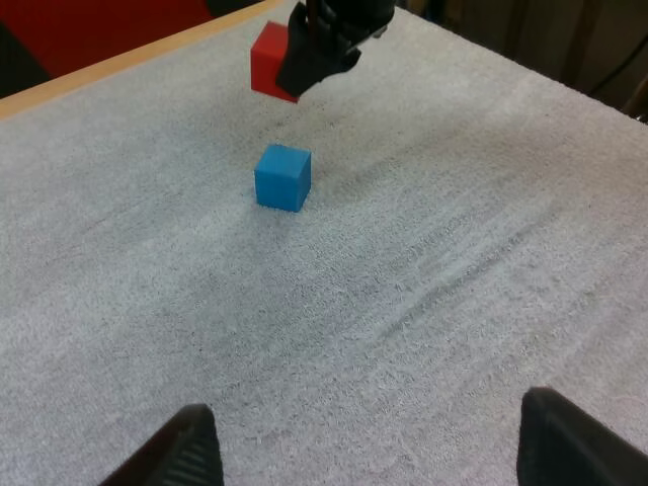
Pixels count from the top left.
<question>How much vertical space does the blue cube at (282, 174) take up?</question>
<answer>43mm</answer>
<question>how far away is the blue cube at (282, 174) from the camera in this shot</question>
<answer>517mm</answer>
